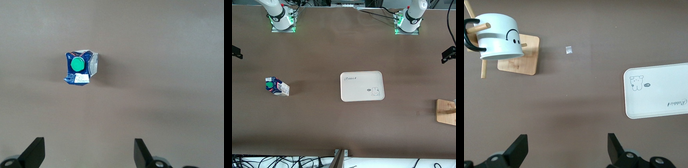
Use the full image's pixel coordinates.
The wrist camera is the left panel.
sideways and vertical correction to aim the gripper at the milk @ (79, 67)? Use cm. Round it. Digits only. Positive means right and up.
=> [-4, 8]
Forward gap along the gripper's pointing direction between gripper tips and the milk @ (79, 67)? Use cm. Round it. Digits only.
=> 21
